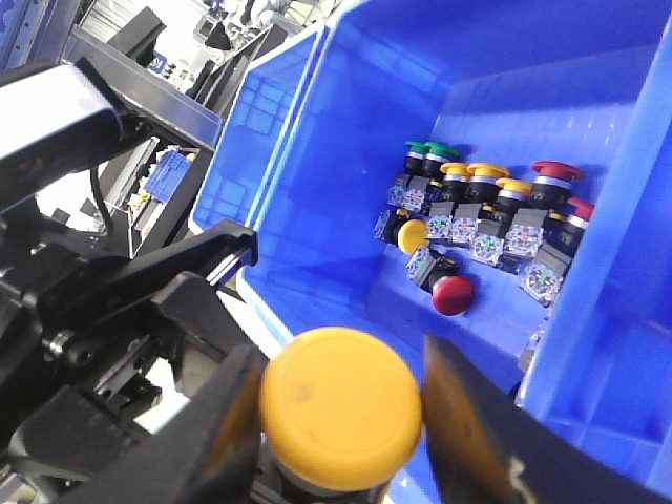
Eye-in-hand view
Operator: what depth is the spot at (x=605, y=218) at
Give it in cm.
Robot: About 18.2 cm from the camera.
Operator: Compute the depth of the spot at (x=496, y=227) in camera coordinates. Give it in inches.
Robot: 16.4 in.
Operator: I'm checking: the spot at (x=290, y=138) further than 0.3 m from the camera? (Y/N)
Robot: Y
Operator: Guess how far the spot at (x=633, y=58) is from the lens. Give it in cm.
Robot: I'd say 38.2 cm.
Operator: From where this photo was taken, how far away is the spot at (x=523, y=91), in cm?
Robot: Somewhere near 48.0 cm.
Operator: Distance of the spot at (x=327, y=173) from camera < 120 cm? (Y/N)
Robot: Y
